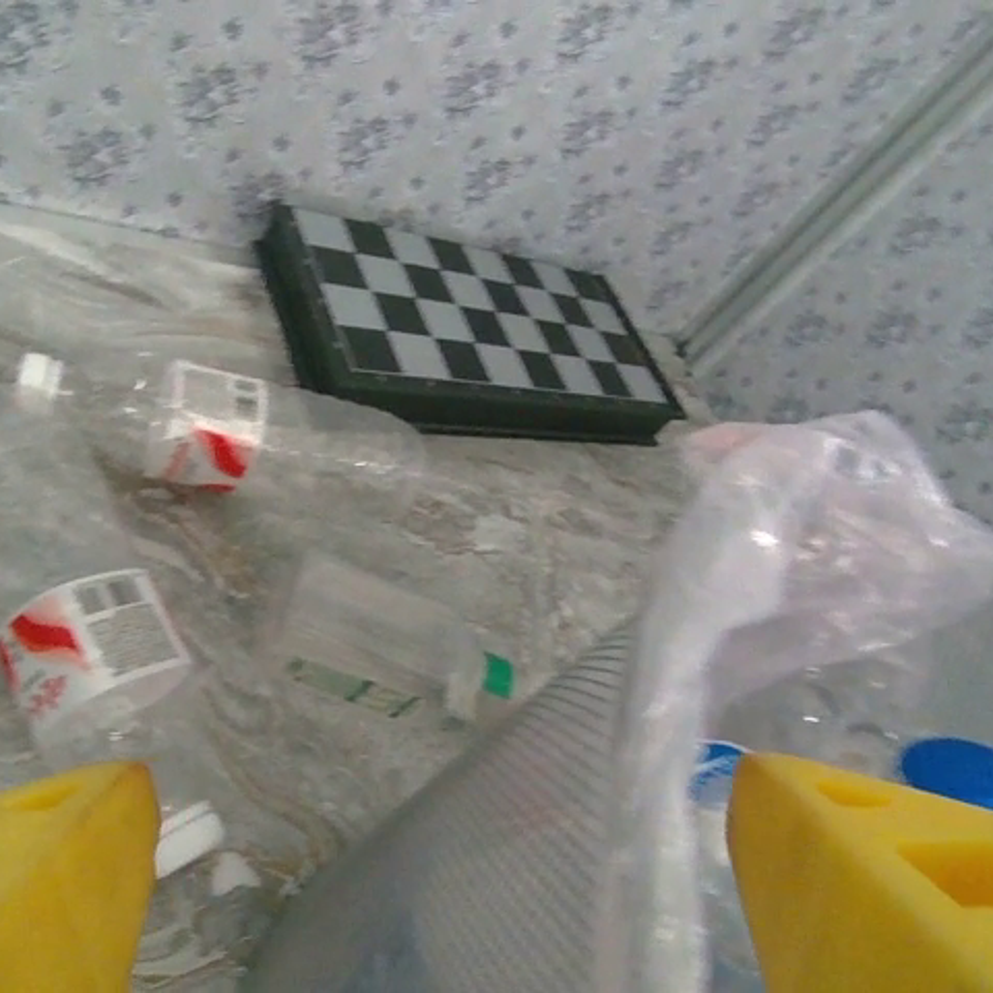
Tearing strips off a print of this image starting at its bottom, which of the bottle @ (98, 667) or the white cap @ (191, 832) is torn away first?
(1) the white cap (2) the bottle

1

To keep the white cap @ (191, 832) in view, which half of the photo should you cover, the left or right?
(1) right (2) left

1

